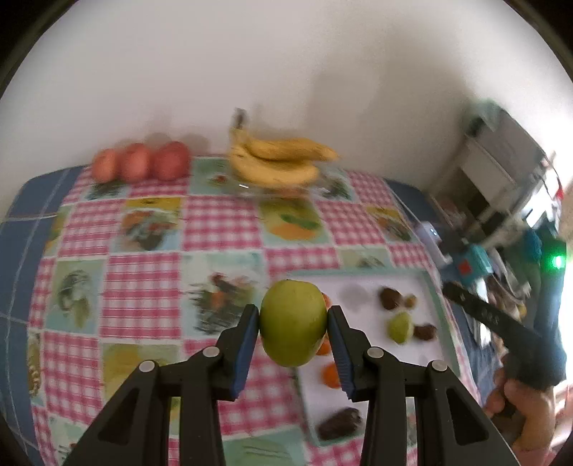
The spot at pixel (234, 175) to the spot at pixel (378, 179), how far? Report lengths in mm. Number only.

417

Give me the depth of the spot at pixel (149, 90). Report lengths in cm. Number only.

27.2

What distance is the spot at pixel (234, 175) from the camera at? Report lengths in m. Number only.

0.325

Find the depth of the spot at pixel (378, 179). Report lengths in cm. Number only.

55.8

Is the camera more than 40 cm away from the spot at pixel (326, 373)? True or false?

False.

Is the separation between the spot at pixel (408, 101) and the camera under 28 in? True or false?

True.

